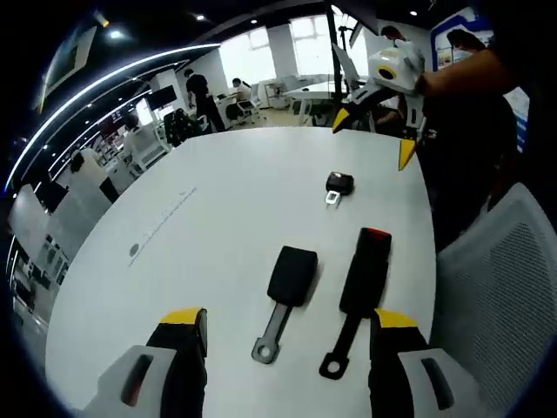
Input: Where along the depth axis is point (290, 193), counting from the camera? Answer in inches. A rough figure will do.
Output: 15
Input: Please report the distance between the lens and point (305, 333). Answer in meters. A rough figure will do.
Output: 0.20
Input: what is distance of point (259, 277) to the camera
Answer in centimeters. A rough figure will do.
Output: 26
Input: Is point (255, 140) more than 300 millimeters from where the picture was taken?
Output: Yep.
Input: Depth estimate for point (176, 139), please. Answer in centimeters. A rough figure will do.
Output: 232
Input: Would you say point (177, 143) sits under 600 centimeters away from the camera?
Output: Yep.
